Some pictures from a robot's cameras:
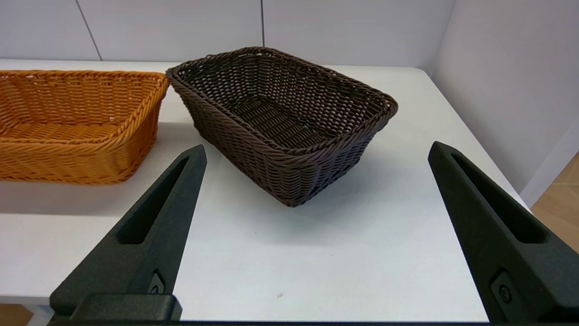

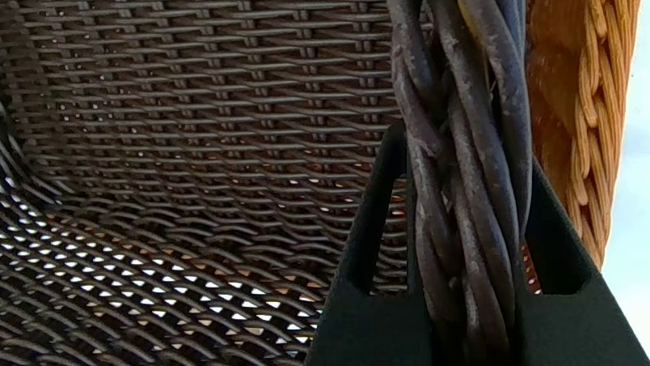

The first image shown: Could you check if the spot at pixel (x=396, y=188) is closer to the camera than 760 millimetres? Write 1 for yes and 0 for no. 1
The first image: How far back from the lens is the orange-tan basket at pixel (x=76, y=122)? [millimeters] 489 millimetres
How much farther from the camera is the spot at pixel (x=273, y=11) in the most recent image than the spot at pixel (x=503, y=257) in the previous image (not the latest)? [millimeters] 163 millimetres
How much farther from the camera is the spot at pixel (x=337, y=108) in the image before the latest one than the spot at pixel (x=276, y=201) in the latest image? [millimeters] 152 millimetres
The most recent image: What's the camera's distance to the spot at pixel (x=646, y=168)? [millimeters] 246 millimetres
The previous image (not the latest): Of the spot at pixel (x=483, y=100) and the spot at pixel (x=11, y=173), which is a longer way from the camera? the spot at pixel (x=483, y=100)
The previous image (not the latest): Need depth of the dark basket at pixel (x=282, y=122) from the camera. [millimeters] 480 millimetres
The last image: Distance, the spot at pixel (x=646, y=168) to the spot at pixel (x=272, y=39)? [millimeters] 196 millimetres
